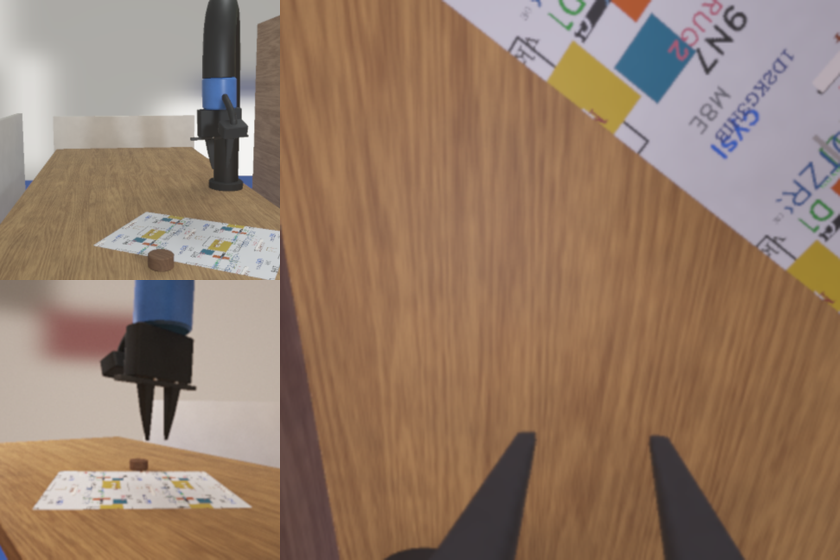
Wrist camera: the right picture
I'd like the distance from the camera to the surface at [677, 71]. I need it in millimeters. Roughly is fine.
154 mm
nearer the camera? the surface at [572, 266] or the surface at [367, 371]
the surface at [572, 266]
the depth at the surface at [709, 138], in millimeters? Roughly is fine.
161 mm
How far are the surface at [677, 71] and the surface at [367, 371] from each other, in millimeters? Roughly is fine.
198 mm
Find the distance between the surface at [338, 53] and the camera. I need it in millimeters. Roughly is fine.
168 mm
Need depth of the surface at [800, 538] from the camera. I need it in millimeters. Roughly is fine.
230 mm
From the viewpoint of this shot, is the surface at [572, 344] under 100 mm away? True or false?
false
